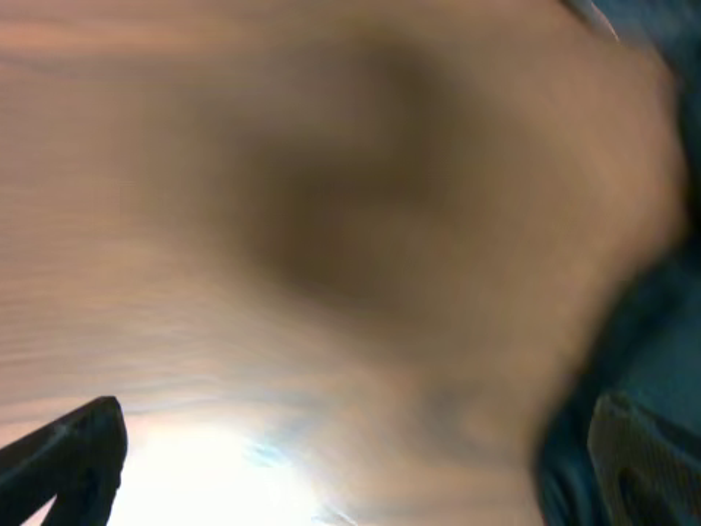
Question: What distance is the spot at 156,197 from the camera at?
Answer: 219 mm or so.

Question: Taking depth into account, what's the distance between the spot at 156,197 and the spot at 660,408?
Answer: Approximately 258 mm.

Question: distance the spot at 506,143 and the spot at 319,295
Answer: It comes to 124 mm.

